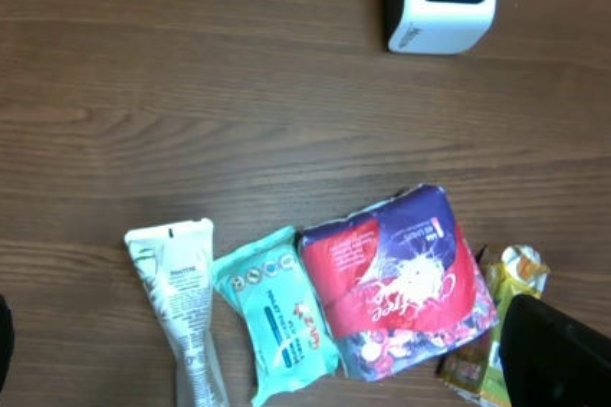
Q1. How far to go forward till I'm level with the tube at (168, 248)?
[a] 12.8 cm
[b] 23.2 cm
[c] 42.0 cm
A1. b

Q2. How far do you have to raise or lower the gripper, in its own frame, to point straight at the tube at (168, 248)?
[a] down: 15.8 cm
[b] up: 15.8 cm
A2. a

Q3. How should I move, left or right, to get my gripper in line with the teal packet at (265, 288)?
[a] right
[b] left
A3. a

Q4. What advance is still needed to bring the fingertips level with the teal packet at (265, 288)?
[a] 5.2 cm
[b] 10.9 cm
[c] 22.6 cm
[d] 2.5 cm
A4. c

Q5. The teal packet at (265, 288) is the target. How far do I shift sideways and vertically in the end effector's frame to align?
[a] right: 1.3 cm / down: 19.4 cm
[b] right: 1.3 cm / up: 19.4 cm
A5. a

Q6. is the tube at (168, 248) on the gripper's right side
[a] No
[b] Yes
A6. a

